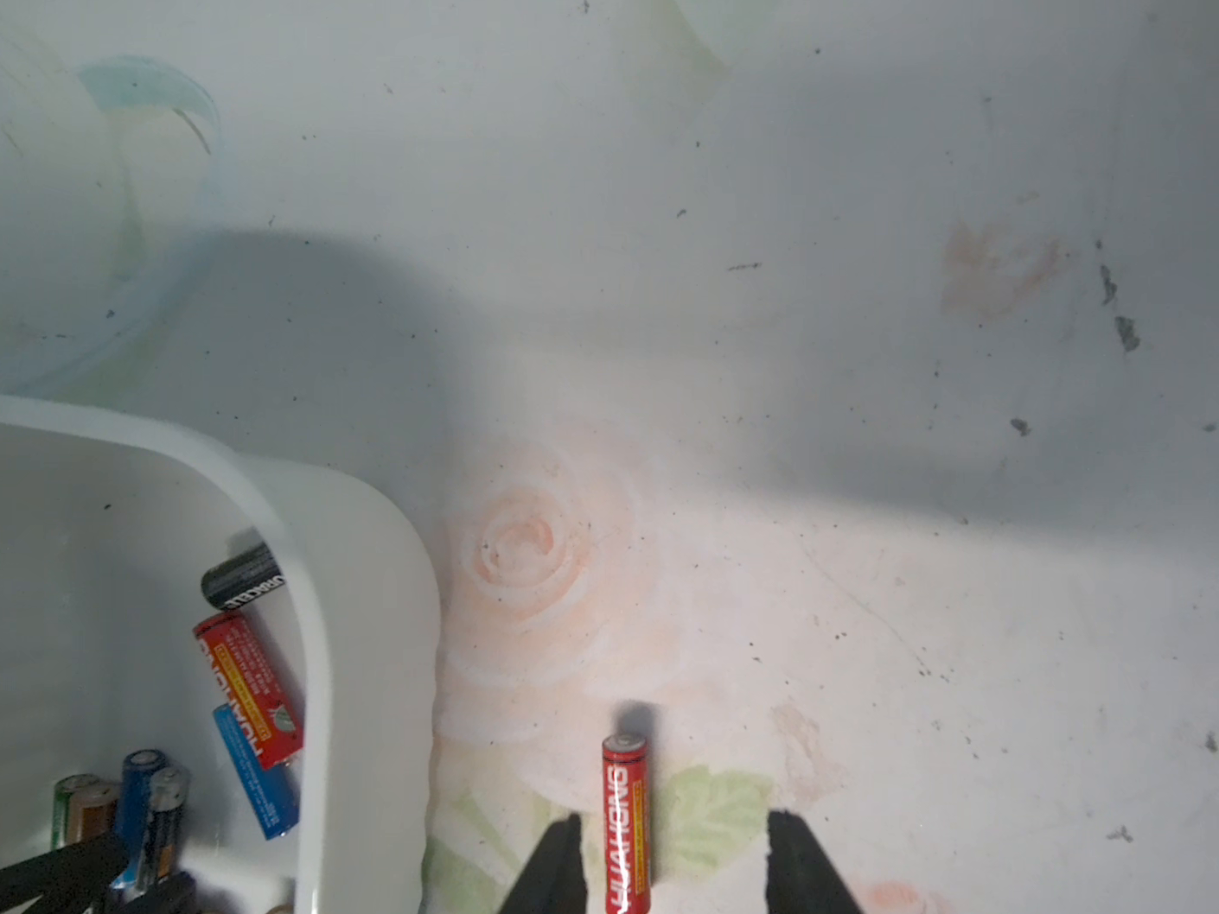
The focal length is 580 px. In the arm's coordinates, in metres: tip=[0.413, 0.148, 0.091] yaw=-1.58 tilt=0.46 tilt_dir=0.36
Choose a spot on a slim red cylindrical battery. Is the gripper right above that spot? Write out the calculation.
Slim red cylindrical battery: at (627, 747)
Going straight down, the gripper lands at: (702, 675)
Error right in the picture ≈ -0.021 m
Error up in the picture ≈ -0.018 m
Picture right, in the arm's axes = (cos(yaw), sin(yaw)) = (cos(-1.58), sin(-1.58)) = (-0.009, -1.000)
Picture up, in the arm's axes = (-sin(yaw), cos(yaw)) = (1.000, -0.009)
Move = error right × picture right + error up × picture up = -0.021 × (-0.009, -1.000) + (-0.018) × (1.000, -0.009) = (-0.018, 0.021) m
New position = tip + move = (0.413, 0.148) + (-0.018, 0.021) = (0.395, 0.169) m
Distance to move = √((-0.018)² + 0.021²) = 0.028 m
Lined up (within 0.02 m)? 0.028 ≥ 0.02, so no
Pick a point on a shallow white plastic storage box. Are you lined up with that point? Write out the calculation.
Shallow white plastic storage box: at (27, 528)
Going straight down, the gripper lands at: (702, 675)
Error right in the picture ≈ -0.247 m
Error up in the picture ≈ 0.036 m
Picture right, in the arm's axes = (cos(yaw), sin(yaw)) = (cos(-1.58), sin(-1.58)) = (-0.009, -1.000)
Picture up, in the arm's axes = (-sin(yaw), cos(yaw)) = (1.000, -0.009)
Move = error right × picture right + error up × picture up = -0.247 × (-0.009, -1.000) + 0.036 × (1.000, -0.009) = (0.038, 0.247) m
New position = tip + move = (0.413, 0.148) + (0.038, 0.247) = (0.451, 0.395) m
Distance to move = √(0.038² + 0.247²) = 0.250 m
Lined up (within 0.02 m)? 0.250 ≥ 0.02, so no
